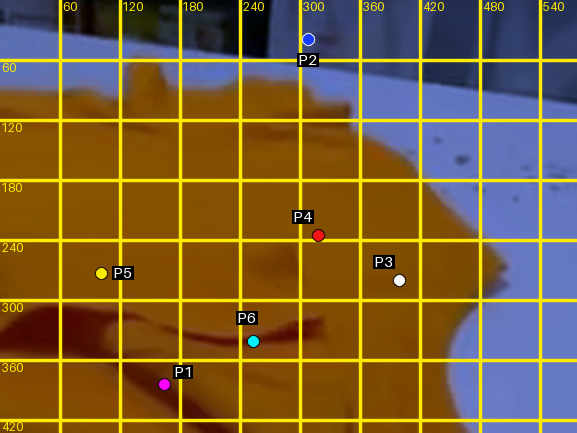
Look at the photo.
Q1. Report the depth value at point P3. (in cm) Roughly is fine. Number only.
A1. 34

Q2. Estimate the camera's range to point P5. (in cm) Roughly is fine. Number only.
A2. 31

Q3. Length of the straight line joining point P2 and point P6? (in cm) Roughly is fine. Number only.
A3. 136

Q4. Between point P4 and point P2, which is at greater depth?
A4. point P2

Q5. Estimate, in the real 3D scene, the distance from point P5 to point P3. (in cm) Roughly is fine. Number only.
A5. 12

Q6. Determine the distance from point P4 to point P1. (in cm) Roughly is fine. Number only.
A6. 13

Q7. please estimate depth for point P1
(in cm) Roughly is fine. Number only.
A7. 26

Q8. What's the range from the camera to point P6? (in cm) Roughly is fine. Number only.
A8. 29

